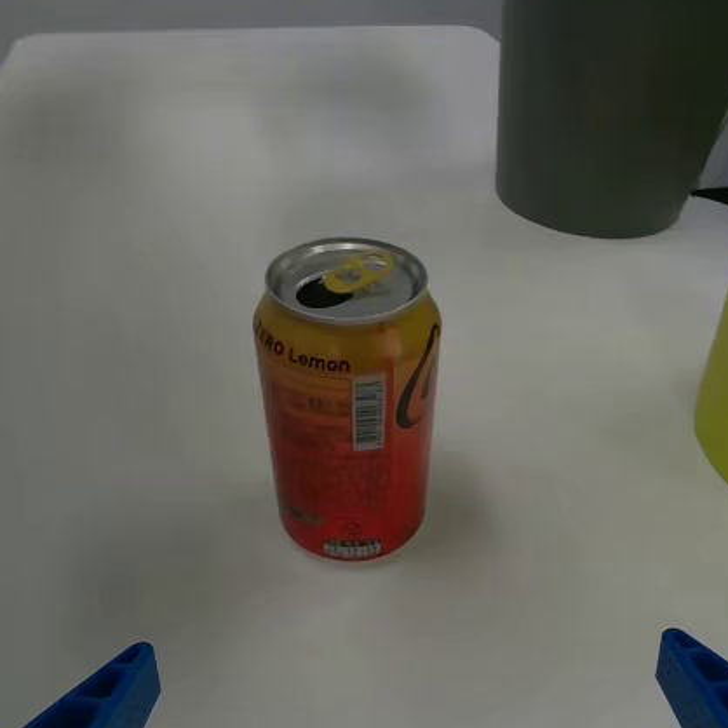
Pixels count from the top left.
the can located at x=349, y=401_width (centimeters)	6.1
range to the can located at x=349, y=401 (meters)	0.227
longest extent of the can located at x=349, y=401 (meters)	0.127
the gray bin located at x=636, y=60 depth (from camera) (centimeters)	43.4
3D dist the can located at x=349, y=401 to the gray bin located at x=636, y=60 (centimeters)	35.4
